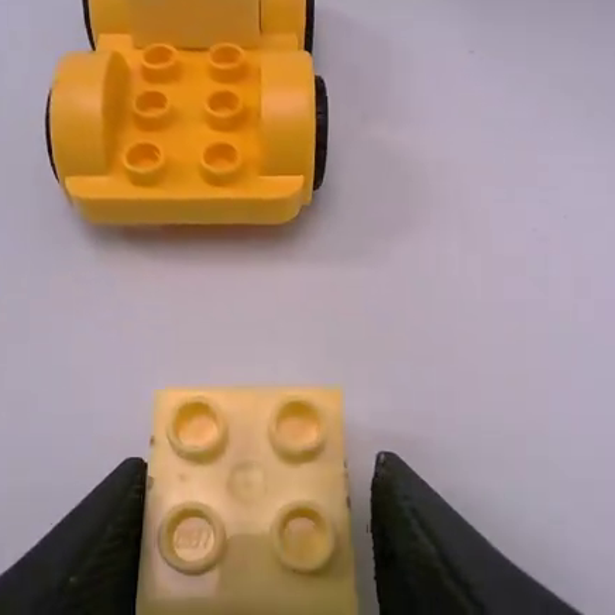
> To aim the TCP right at the yellow block seen at 168,136, is that up or down in the image?
That's a move up.
> If you want to line up with the yellow block seen at 168,136, is it a left or a right move?
Left, that's it.
> Could you estimate how far the yellow block seen at 168,136 is from the camera?
It's roughly 5 inches from the lens.
